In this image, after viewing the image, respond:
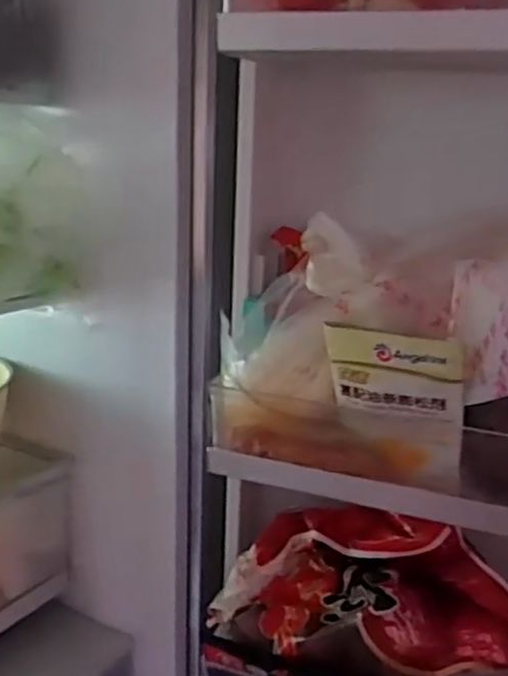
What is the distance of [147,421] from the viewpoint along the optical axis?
681mm

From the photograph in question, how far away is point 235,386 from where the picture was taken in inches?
19.03

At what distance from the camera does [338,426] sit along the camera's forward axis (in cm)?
46.2

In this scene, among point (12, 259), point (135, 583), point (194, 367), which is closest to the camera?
point (12, 259)

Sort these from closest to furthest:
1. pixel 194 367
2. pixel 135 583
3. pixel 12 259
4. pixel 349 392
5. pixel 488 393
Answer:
1. pixel 488 393
2. pixel 349 392
3. pixel 12 259
4. pixel 194 367
5. pixel 135 583

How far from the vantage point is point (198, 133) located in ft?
2.005

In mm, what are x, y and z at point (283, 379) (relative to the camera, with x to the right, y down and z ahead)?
(20, 29, 479)

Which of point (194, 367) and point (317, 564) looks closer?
point (317, 564)

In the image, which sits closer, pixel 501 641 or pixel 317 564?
pixel 501 641

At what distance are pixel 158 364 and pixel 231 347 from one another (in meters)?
0.185

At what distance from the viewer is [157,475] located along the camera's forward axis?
0.680 meters

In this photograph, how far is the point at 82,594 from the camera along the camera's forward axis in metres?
0.756

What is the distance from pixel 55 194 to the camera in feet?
1.945

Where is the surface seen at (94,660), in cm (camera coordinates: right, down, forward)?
(-16.8, 34.1, 72.7)

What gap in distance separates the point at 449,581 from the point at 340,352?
19.1 centimetres

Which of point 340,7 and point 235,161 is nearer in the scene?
point 340,7

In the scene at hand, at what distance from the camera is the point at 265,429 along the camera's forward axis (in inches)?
18.81

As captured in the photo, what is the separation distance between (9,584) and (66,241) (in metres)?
0.352

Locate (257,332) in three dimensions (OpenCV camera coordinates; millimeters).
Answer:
(3, -3, 517)

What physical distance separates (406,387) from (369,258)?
0.340ft

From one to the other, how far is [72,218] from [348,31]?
29.6 cm

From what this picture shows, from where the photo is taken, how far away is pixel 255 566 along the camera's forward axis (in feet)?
1.750

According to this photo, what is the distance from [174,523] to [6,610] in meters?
0.203
